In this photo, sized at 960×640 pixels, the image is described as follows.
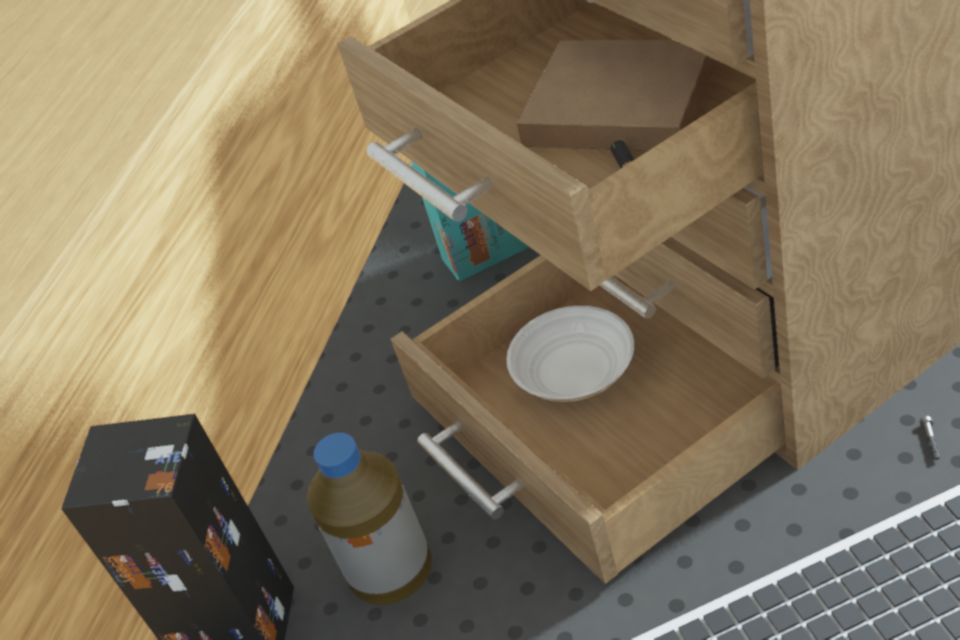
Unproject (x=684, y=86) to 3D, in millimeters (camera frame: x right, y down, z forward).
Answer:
(134, -153, 809)

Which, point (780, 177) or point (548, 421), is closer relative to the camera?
point (780, 177)

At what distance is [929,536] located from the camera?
33.41 inches

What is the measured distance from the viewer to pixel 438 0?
3430 millimetres

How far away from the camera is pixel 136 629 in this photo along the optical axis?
4.097 feet

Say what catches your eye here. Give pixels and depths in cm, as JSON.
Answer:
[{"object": "box", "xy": [177, 532], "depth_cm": 79.7}]

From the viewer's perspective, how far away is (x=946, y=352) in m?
0.981

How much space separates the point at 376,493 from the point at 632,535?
0.184 m

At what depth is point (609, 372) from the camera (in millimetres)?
1022

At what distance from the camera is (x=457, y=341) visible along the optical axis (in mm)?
1046

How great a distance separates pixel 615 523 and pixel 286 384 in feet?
2.452

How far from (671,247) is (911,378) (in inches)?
9.40

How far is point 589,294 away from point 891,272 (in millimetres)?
300

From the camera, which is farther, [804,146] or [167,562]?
[167,562]

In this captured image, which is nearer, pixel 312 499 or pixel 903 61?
pixel 903 61

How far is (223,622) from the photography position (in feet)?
2.853

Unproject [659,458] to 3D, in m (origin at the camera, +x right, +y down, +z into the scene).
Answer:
(0.139, 0.107, 0.953)

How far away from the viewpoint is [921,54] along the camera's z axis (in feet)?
2.522
